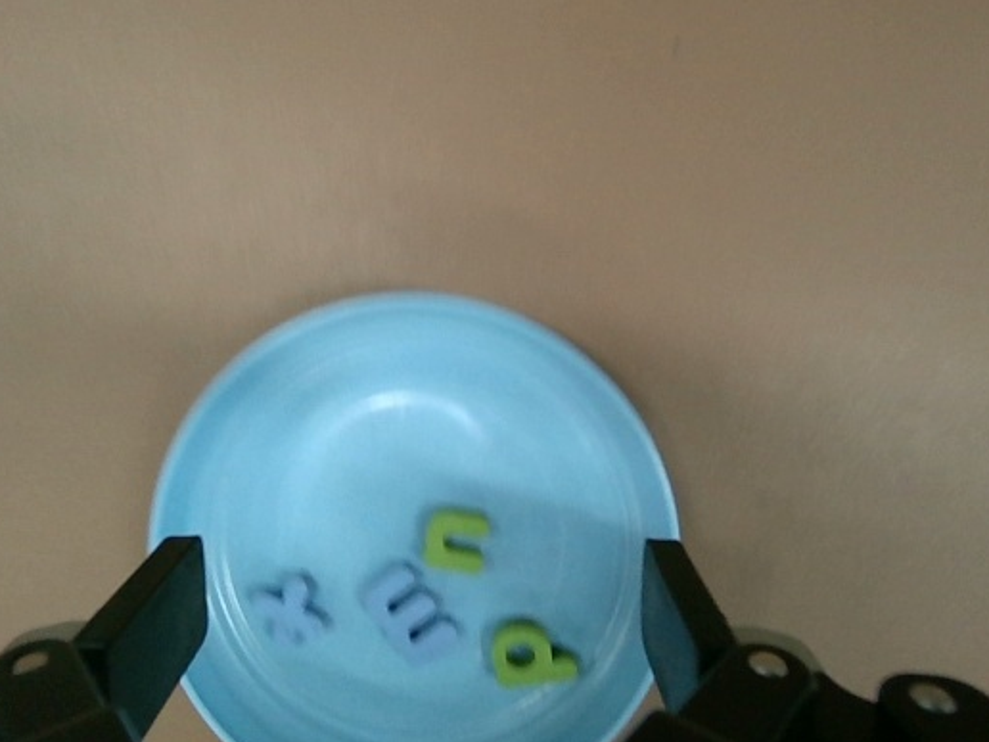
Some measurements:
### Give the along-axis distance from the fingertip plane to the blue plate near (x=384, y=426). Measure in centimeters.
approximately 13.5cm

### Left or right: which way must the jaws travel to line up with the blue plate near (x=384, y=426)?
left

